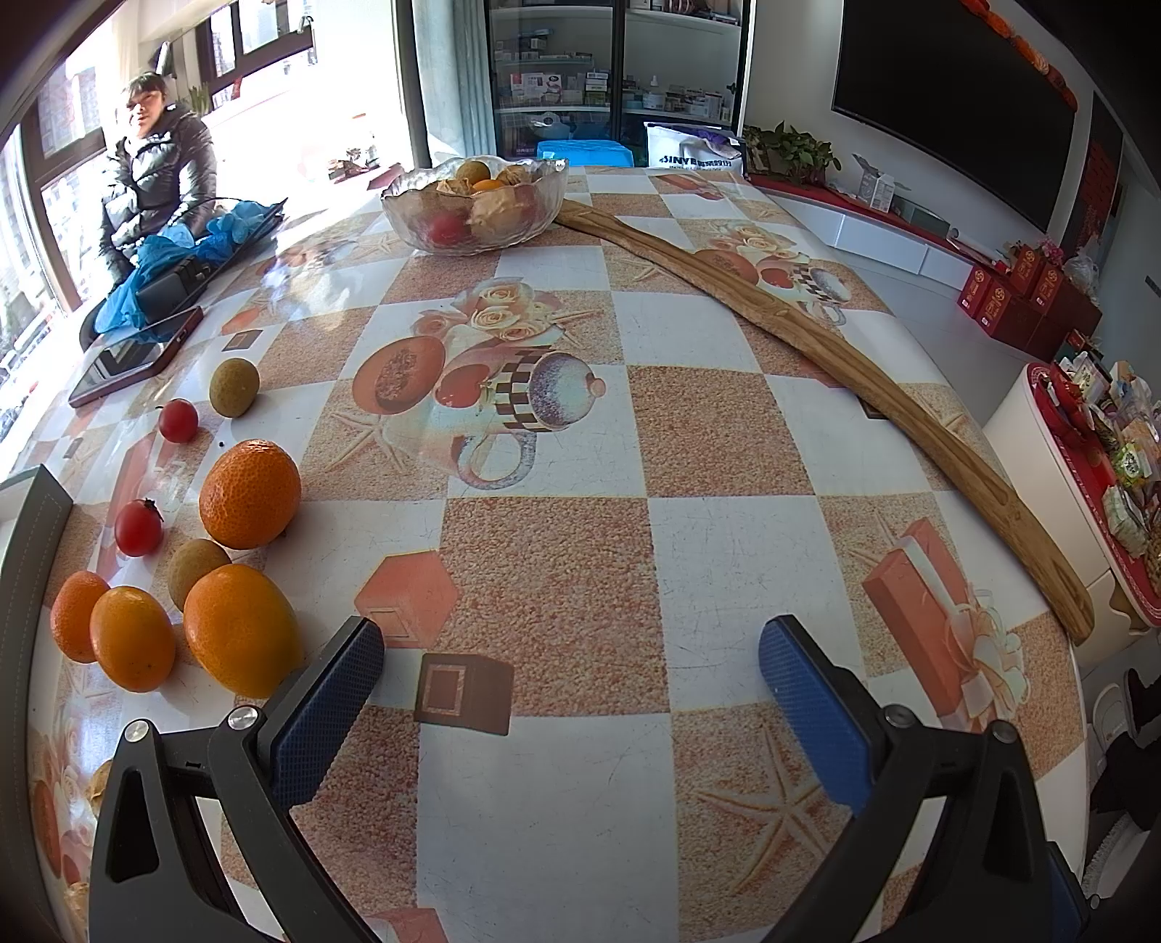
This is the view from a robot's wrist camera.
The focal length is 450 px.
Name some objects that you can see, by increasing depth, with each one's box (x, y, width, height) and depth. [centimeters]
- orange fruit: [184, 564, 120, 135]; 8.7 cm
- orange fruit: [199, 440, 102, 110]; 10.8 cm
- brown round fruit: [209, 358, 51, 60]; 15.4 cm
- glass fruit bowl: [381, 155, 187, 100]; 20.3 cm
- red cherry tomato: [427, 210, 42, 38]; 21.3 cm
- brown round fruit: [455, 160, 36, 26]; 24.3 cm
- green potted plant: [743, 121, 99, 65]; 128.7 cm

